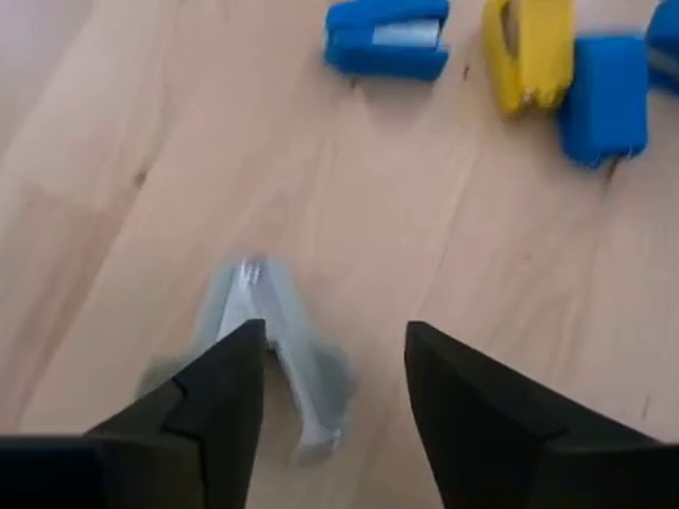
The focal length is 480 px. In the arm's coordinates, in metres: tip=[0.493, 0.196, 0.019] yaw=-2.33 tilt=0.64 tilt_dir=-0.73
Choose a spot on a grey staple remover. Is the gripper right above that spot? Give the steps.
Grey staple remover: at (296, 342)
Going straight down, the gripper lands at: (337, 355)
Error right in the picture ≈ -0.011 m
Error up in the picture ≈ 0.002 m
Picture right, in the arm's axes = (cos(yaw), sin(yaw)) = (cos(-2.33), sin(-2.33)) = (-0.688, -0.725)
Picture up, in the arm's axes = (-sin(yaw), cos(yaw)) = (0.725, -0.688)
Move = error right * picture right + error up * picture up = -0.011 * (-0.688, -0.725) + 0.002 * (0.725, -0.688) = (0.009, 0.007) m
Goal = tip + move = (0.493, 0.196) + (0.009, 0.007) = (0.502, 0.203) m
Length of the move = sqrt(0.009^2 + 0.007^2) = 0.011 m
Lined up (within 0.02 m)? 0.011 < 0.02, so yes
